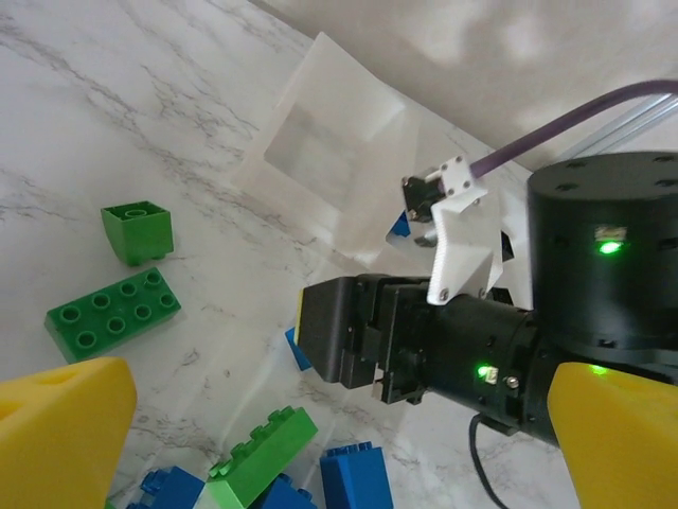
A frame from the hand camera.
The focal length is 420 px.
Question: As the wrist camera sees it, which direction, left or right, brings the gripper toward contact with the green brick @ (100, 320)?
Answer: Left.

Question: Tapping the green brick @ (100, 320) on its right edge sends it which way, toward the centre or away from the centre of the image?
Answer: Away from the centre.

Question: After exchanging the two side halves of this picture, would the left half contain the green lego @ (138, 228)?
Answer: No.

